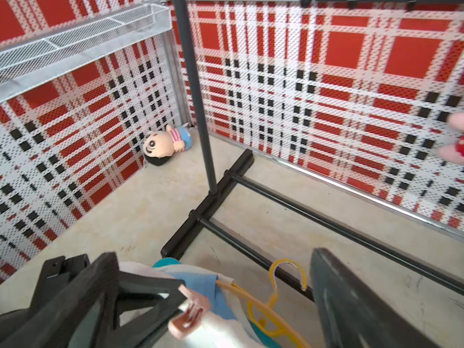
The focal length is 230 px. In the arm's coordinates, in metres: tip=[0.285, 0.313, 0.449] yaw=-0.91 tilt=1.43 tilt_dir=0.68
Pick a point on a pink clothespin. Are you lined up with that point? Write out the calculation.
Pink clothespin: at (185, 323)
Where the gripper would land, going straight down: below the image
Offset right in the image ≈ -0.033 m
Offset up in the image ≈ 0.019 m
Image right, in the arm's axes = (cos(yaw), sin(yaw)) = (cos(-0.91), sin(-0.91)) = (0.614, -0.790)
Image up, in the arm's axes = (-sin(yaw), cos(yaw)) = (0.790, 0.614)
Move = offset right * image right + offset up * image up = -0.033 * (0.614, -0.790) + 0.019 * (0.790, 0.614) = (-0.005, 0.038) m
Goal = tip + move = (0.285, 0.313) + (-0.005, 0.038) = (0.280, 0.351) m
Distance to move = sqrt((-0.005)^2 + 0.038^2) = 0.038 m
Lined up (within 0.02 m)? 0.038 >= 0.02, so no
